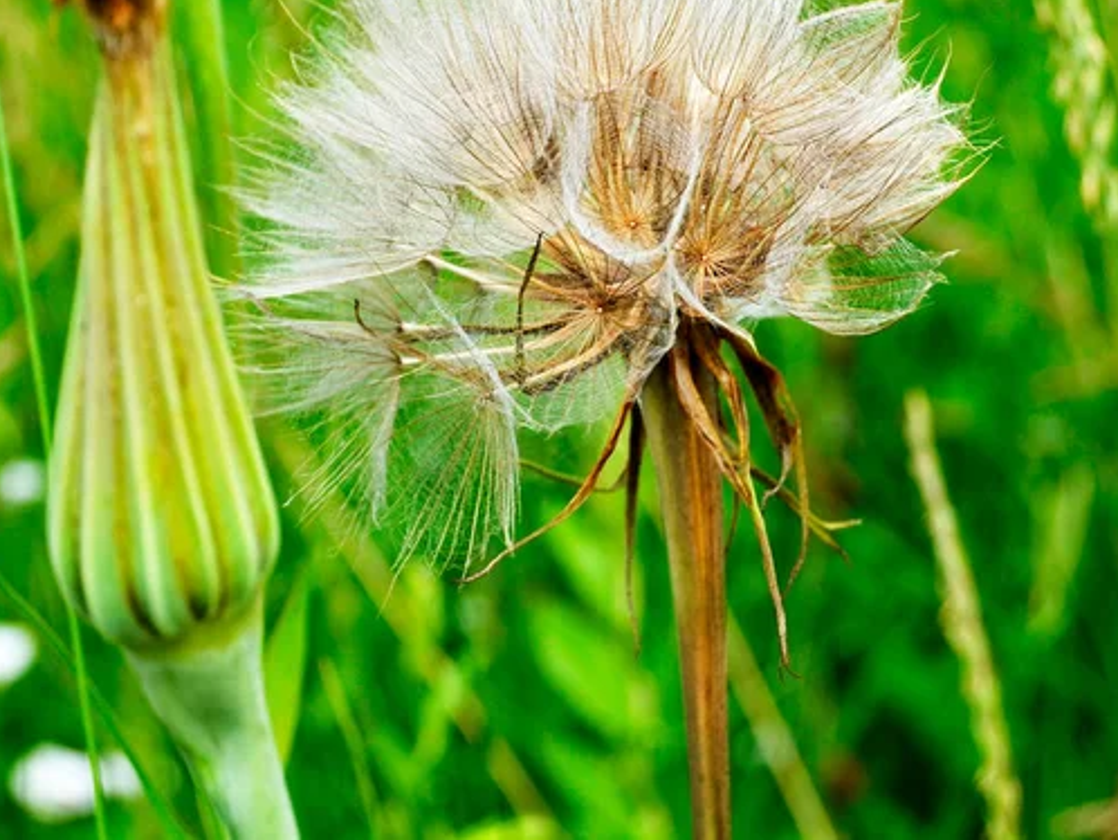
### Estimate how far from the lens the green flower bud @ (151,371) is.
0.254 m.

### How far off is the green stem @ (200,14) from whoever took this picture?
Roughly 0.307 m from the viewpoint.

### Work out how far the feathery pappus is from the camera's viewpoint.
It's 0.296 m away.

### The surface at (515,340) closer than the surface at (115,257)?
Nope

### Checking: how far is the green stem @ (200,14) from the feathery pappus @ (580,203)?
Around 0.051 m.

### How far off is the surface at (555,257) from whoever took this picture?
About 0.297 m.

### Tell me the distance from the viewpoint to the surface at (697,582).
The surface at (697,582) sits about 0.285 m away.

